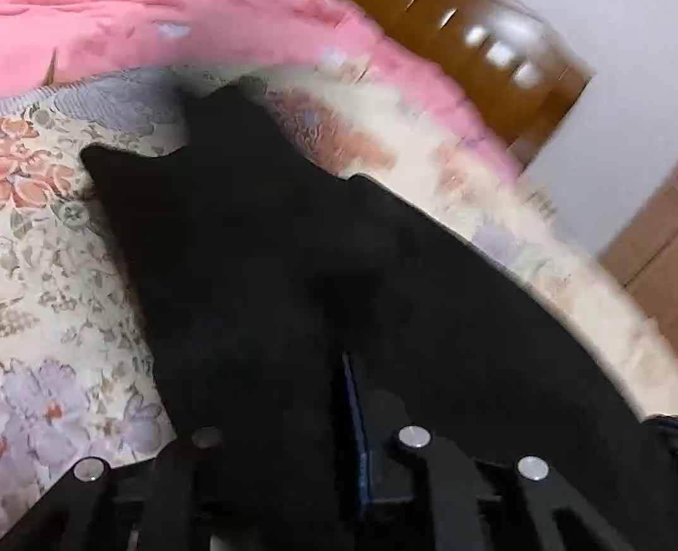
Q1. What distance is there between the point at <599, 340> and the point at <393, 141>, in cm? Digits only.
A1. 27.8

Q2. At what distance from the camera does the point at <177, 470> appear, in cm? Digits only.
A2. 6.8

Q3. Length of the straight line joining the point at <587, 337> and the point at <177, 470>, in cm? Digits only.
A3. 34.9

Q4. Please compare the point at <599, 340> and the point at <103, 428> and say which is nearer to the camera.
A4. point at <103, 428>

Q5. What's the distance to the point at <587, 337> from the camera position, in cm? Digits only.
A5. 30.2

